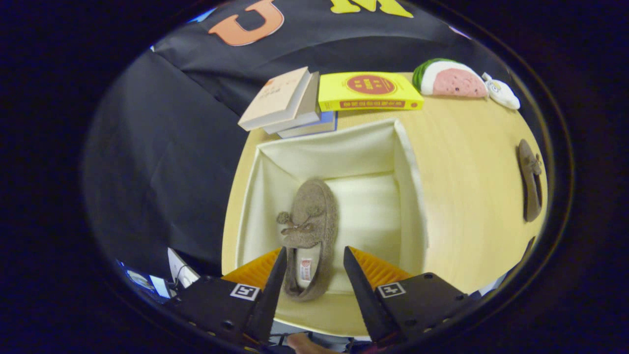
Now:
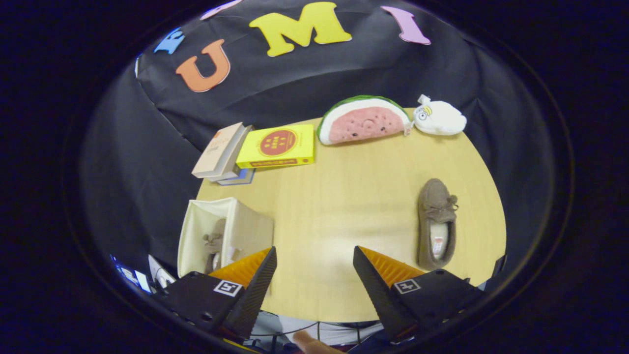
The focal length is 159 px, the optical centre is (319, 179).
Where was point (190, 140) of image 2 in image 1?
[223, 101]
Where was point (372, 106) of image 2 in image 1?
[465, 70]
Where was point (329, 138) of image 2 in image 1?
[434, 88]
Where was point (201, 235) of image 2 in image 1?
[273, 209]
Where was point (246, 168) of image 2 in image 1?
[331, 111]
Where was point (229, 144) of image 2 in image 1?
[299, 84]
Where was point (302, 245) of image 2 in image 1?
[450, 204]
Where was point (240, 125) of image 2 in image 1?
[305, 69]
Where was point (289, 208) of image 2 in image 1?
[419, 157]
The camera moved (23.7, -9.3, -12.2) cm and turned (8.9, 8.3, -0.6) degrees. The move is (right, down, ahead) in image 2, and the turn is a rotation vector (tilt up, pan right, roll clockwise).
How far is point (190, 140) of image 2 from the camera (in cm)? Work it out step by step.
Match in image 1: (223, 101)
Lens distortion: too large to triangulate
Depth by eye ≈ 78.1 cm
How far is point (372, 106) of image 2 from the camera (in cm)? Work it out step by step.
Match in image 1: (465, 70)
Lens distortion: too large to triangulate
Depth by eye ≈ 39.7 cm
